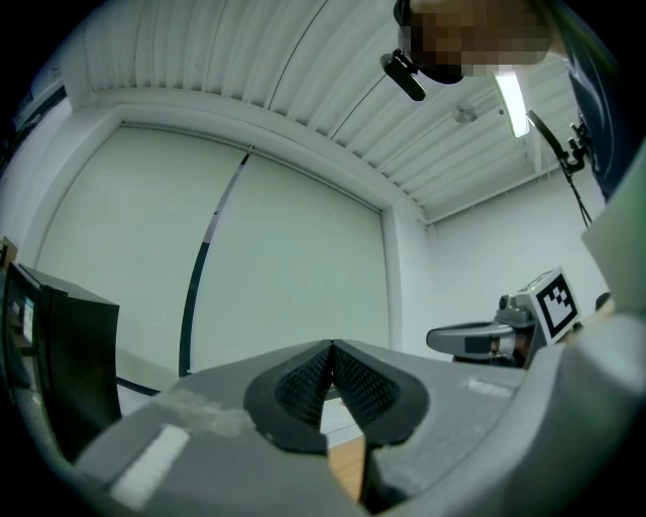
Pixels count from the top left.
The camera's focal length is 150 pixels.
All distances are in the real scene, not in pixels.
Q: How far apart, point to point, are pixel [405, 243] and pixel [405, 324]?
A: 94 cm
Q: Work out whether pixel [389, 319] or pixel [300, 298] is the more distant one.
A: pixel [389, 319]
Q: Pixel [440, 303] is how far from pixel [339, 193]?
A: 206 cm
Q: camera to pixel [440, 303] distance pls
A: 185 cm
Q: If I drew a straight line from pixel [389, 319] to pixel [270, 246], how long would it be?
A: 137 cm
